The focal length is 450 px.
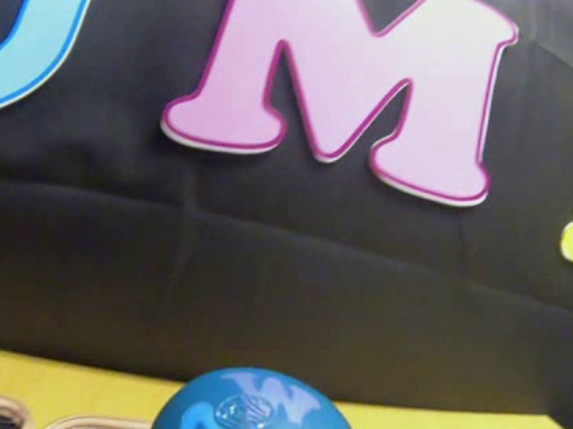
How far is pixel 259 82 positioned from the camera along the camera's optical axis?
0.42 meters

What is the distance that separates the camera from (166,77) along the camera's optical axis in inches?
16.03

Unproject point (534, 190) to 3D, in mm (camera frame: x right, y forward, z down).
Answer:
(309, 501, -54)

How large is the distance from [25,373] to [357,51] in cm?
58.1

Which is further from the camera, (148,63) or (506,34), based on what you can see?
(506,34)

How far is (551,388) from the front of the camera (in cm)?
58.9

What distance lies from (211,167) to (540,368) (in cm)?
57.9

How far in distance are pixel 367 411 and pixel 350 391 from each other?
43 millimetres

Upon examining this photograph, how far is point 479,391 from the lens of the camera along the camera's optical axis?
1.875 feet

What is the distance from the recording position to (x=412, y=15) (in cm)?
43.8

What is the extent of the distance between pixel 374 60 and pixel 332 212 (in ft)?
0.63

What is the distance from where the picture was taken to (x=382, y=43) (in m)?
0.44

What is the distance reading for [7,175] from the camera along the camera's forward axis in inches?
15.81

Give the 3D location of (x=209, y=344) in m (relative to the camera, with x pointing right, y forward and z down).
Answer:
(-0.093, 0.506, 0.176)

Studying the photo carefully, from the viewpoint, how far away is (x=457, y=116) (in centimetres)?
46.4

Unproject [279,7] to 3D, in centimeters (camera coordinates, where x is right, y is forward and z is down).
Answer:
(-0.3, 41.2, -24.9)

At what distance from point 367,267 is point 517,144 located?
0.26 metres

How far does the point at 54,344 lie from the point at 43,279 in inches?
4.55

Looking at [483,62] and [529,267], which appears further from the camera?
[529,267]

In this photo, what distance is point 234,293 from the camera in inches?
19.03

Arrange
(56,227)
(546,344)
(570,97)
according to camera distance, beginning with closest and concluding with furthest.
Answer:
(56,227) < (570,97) < (546,344)

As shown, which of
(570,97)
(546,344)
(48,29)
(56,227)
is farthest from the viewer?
(546,344)

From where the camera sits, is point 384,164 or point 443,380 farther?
point 443,380
